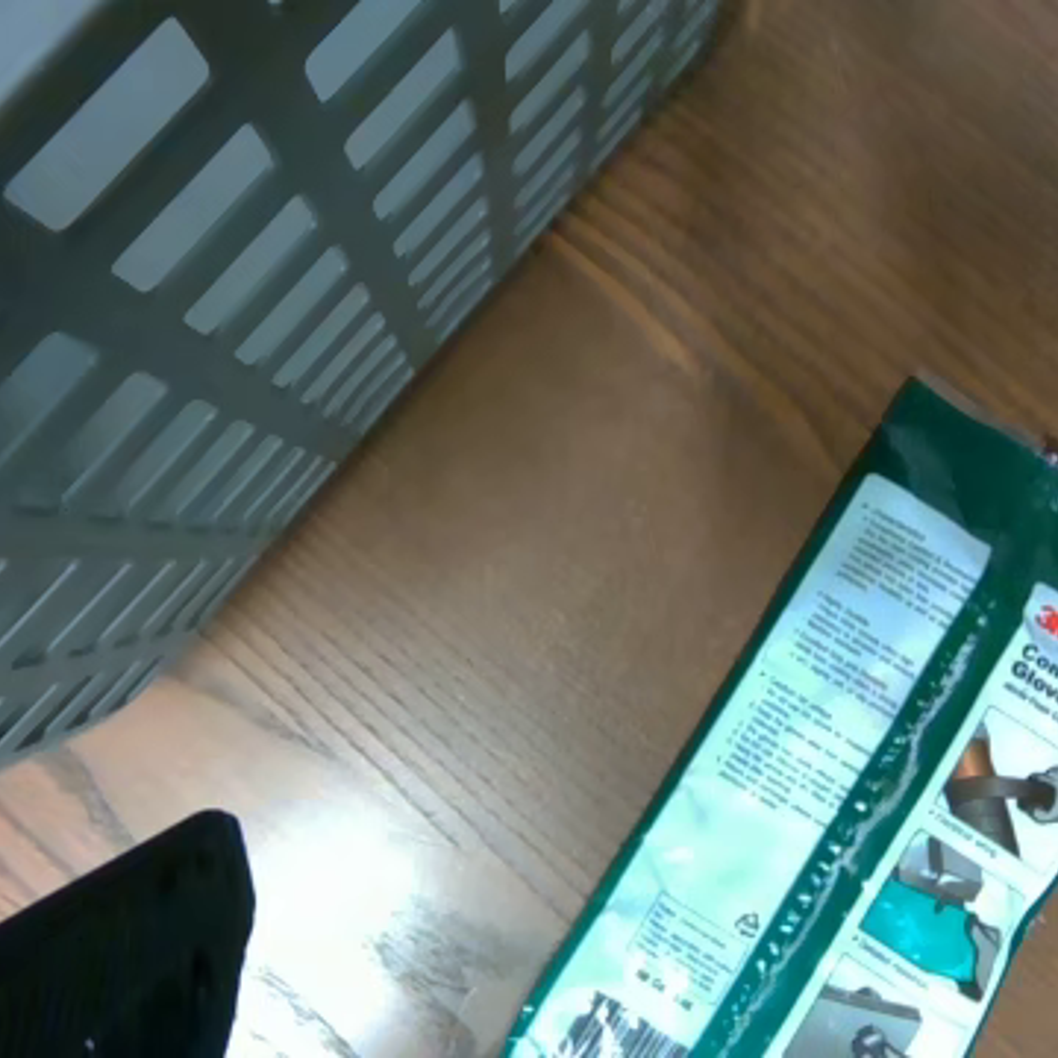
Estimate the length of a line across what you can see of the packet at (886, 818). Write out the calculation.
Real size ≈ 12.9 cm
Endpoints: (709, 711), (1036, 909)
Size in pixels = sqrt((1036 - 709)^2 + (909 - 711)^2) = 382 px
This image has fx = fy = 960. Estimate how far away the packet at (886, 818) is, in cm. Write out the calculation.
Distance = focal length * real size / size in pixels = 960 * 12.9 / 382 = 32.4 cm
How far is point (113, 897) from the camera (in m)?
0.074
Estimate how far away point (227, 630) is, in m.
0.328
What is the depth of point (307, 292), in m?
0.174
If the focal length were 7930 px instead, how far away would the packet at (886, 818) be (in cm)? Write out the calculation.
Distance = focal length * real size / size in pixels = 7930 * 12.9 / 382 = 267.8 cm
